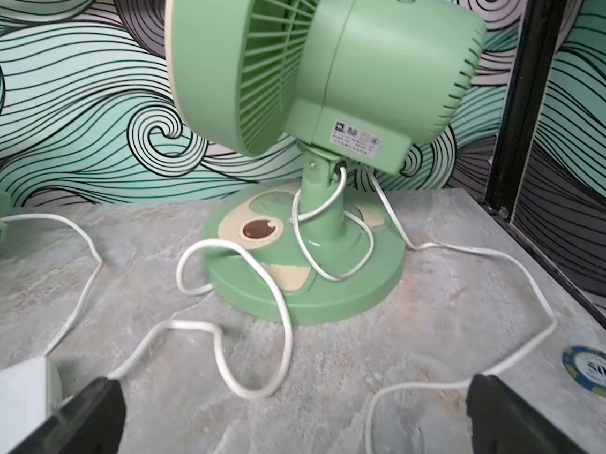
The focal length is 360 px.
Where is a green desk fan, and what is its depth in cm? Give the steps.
Position in the image: (312, 49)
Opposite edges: (174, 98), (460, 98)
Apparent span = 460 - 174 = 286 px
Real span ~ 19.4 cm
Distance from the camera = focal length * real span / apparent span = 360 * 19.4 / 286 = 24.4 cm
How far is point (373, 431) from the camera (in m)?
0.24
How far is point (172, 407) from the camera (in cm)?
25.8
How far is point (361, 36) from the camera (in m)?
0.25
